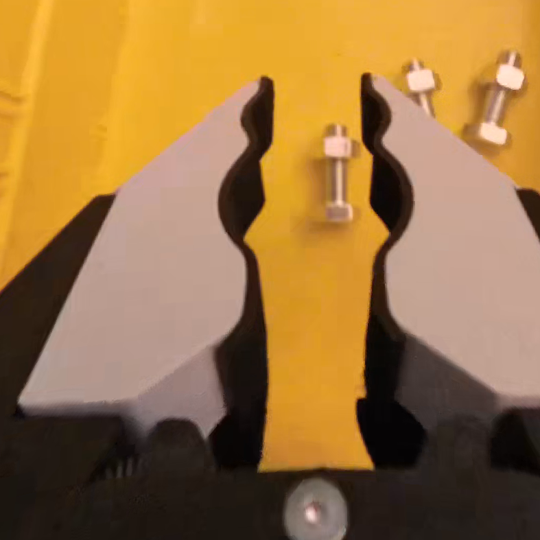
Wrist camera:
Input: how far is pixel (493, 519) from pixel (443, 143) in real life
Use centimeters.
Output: 6.7 cm.
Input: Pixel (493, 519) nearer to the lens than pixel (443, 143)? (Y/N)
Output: Y.
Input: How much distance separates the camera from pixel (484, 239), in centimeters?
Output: 8.4 cm.
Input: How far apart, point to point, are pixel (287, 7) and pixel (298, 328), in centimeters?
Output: 12.8 cm.
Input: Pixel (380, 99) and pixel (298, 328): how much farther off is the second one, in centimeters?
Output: 10.7 cm.
